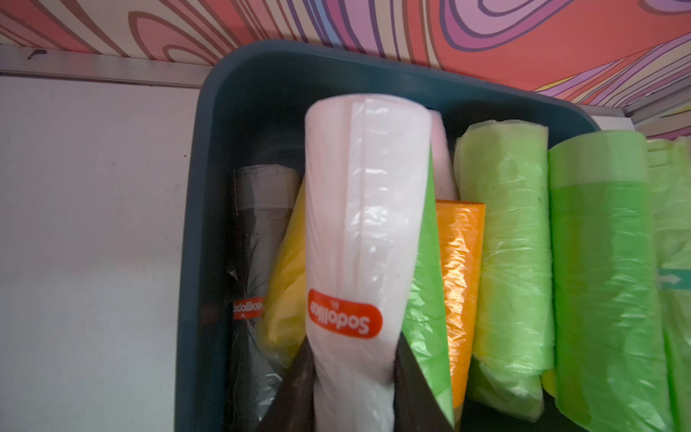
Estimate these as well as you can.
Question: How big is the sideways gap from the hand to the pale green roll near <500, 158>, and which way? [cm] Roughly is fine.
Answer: About 10 cm right, I think.

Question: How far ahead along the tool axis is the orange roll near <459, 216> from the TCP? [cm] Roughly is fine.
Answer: The orange roll near <459, 216> is 6 cm ahead.

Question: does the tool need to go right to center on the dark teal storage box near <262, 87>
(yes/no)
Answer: no

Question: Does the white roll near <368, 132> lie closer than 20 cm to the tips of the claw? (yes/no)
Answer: yes

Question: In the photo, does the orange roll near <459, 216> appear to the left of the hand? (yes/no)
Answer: no

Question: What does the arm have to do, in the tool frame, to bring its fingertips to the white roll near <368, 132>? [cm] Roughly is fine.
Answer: You'd move 1 cm right, 8 cm up and 1 cm forward.

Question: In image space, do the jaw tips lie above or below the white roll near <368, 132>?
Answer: The jaw tips appear below the white roll near <368, 132> in the photo.

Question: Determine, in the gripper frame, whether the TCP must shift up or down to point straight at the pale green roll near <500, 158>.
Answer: It's up.

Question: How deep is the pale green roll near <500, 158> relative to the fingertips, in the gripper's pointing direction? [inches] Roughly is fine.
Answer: About 4 in, forward only.

